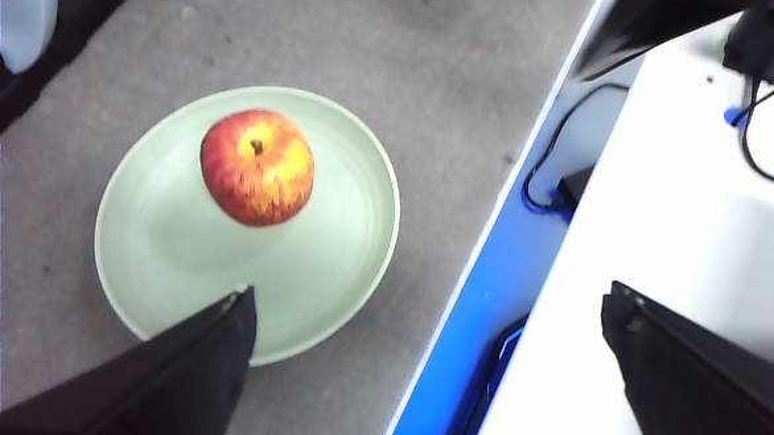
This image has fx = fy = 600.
Prompt: How far to the left or right of where the gripper is pointing is the apple? Use a full sentence.
Response: I need to move sideways to line up with the apple, and the move is 96mm to the left.

Prompt: With respect to the gripper, is the green plate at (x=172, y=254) located on the left or on the right? Use a full sentence.
Response: Relative to my fingers, the green plate is on my left.

Prompt: What is the remaining forward travel for the fingers to reach the green plate? Use a full sentence.
Response: Along the tool axis, the green plate sits beyond the tool tip by 252mm.

